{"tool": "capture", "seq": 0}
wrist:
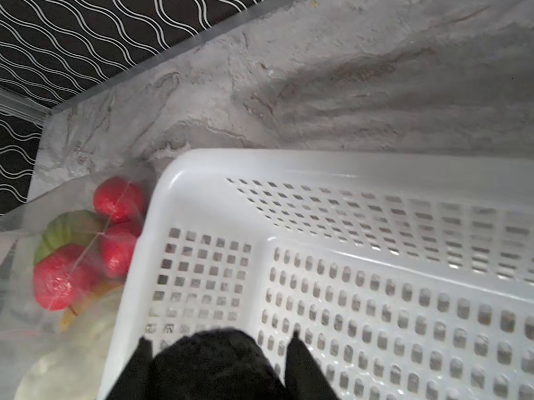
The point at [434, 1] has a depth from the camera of 25.0 cm.
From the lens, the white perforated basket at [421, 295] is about 21.8 cm away.
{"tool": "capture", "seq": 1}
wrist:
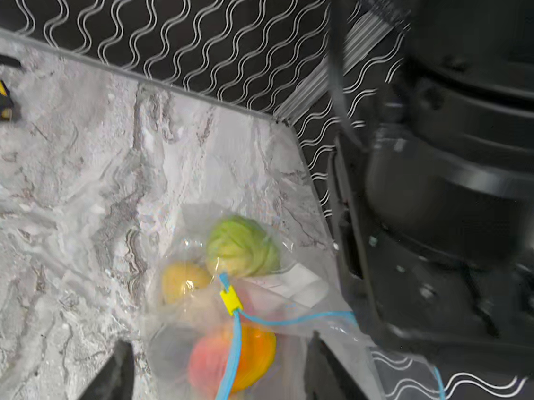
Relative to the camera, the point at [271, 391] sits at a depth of 41.0 cm.
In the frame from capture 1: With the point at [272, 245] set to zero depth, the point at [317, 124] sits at 31.4 cm.
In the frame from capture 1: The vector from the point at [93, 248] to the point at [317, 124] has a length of 53.1 cm.
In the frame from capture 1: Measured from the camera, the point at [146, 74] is 56.1 cm away.
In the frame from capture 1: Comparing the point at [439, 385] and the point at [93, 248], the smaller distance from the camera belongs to the point at [93, 248].
